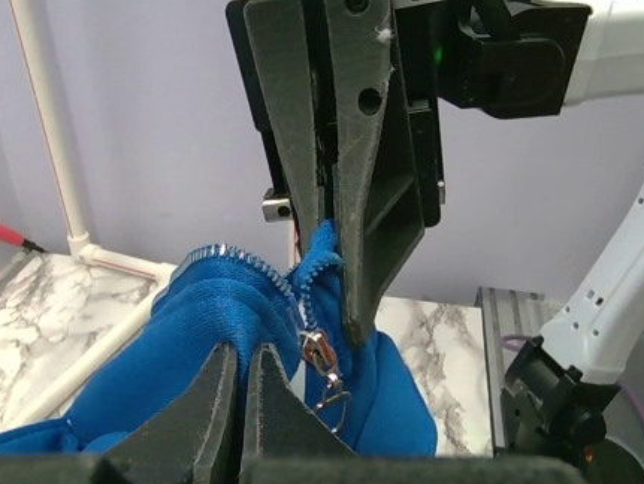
The surface at (366, 260) and the surface at (157, 454) sit about 13.3 centimetres from each other.
The distance from the surface at (625, 427) to the surface at (581, 366) is 22.0 centimetres.
Measured from the camera, the surface at (112, 105) is 82.6 centimetres away.
The surface at (581, 366) lies at roughly 51.6 centimetres from the camera.
The additional distance from the camera to the surface at (118, 18), beyond the surface at (366, 260), is 56.1 centimetres.
The range from the camera to the surface at (638, 314) is 50.0 centimetres.
By my estimate, the surface at (157, 454) is 7.6 centimetres from the camera.
The surface at (625, 427) sits 67.2 centimetres from the camera.
